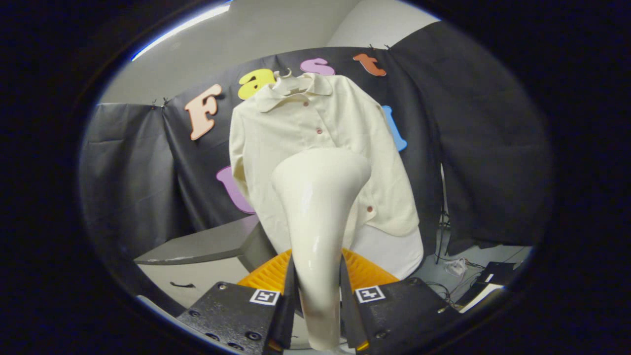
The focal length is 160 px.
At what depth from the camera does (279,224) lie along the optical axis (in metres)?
0.299

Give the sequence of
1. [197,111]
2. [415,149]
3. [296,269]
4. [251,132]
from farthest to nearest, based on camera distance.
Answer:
[415,149] > [197,111] > [251,132] > [296,269]

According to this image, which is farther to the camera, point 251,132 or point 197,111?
point 197,111

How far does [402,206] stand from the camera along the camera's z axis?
356 mm

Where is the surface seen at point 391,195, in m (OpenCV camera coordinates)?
(0.175, 0.033, 0.362)

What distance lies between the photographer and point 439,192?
864 mm

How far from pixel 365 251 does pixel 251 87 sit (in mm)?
914

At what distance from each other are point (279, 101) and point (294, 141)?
11.8cm

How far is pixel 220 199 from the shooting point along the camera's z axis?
0.655 m

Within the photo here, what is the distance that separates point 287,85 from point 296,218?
1.204 ft

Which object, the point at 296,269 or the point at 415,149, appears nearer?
the point at 296,269

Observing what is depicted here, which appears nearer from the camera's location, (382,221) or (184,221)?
(382,221)

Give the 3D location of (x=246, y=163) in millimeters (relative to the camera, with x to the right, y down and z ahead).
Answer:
(-149, -47, 303)

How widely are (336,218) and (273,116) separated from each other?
297 millimetres

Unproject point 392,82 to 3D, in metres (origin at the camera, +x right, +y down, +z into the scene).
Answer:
(0.453, -0.722, 0.727)

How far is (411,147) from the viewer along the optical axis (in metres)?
0.785

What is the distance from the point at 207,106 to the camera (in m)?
0.582

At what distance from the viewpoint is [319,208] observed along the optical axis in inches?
4.45

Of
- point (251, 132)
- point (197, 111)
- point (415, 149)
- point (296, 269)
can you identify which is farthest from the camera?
point (415, 149)

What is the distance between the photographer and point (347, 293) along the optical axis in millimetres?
67

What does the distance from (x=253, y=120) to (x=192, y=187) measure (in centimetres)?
59.0

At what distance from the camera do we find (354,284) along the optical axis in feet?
0.256

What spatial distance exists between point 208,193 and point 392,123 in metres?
1.048
